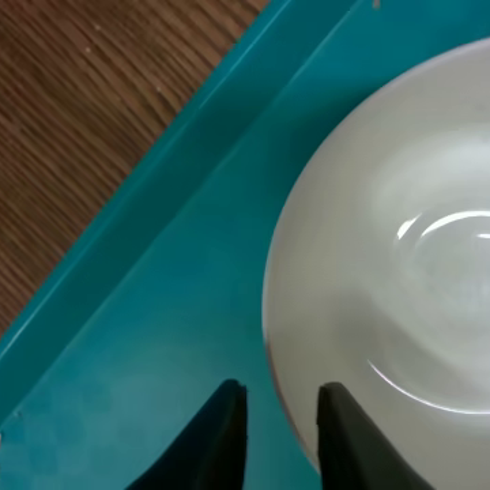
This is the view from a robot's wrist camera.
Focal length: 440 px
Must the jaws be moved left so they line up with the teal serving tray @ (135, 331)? yes
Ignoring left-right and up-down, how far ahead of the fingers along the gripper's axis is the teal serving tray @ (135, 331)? 2.3 in
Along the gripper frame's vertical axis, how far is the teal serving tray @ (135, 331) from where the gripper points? down: 0.9 in
